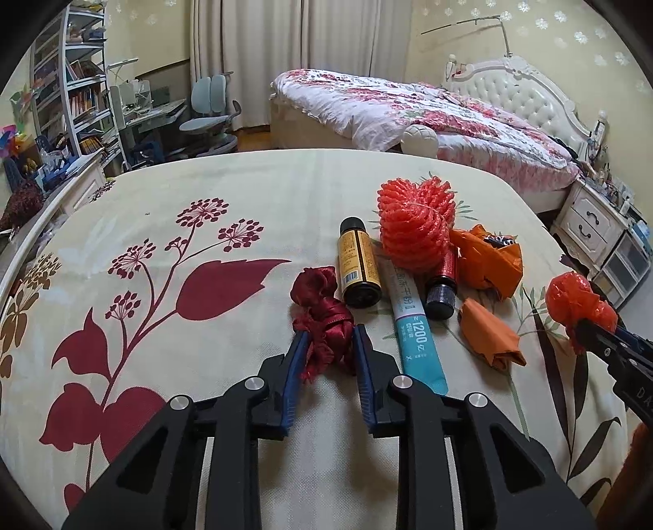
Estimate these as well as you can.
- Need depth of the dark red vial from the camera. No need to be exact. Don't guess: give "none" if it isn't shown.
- around 6 inches
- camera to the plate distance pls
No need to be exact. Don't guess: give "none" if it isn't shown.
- none
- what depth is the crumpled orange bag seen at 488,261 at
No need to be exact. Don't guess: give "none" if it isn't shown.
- around 6 inches
